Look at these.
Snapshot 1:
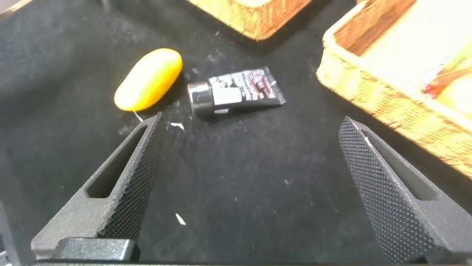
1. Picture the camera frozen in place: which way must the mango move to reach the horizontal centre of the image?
Right.
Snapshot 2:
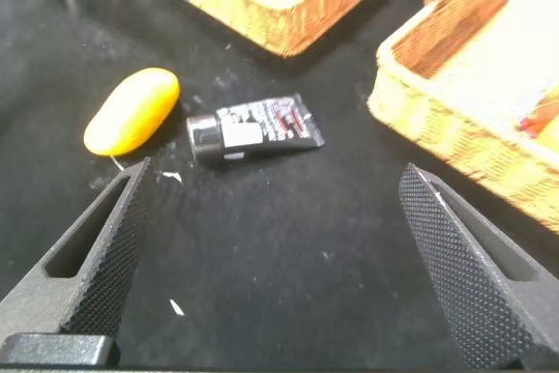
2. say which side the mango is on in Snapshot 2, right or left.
Left.
